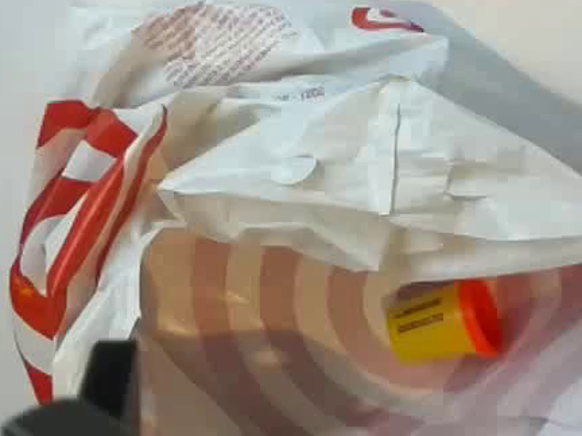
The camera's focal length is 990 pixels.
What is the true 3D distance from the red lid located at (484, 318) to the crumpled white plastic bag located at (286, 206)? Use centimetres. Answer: 16.2 cm.
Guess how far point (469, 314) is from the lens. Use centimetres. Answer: 57.7 cm.
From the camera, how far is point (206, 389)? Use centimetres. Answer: 66.1 cm.
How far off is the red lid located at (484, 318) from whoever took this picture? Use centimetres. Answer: 58.4 cm.
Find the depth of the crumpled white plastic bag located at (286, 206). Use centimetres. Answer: 48.9 cm.
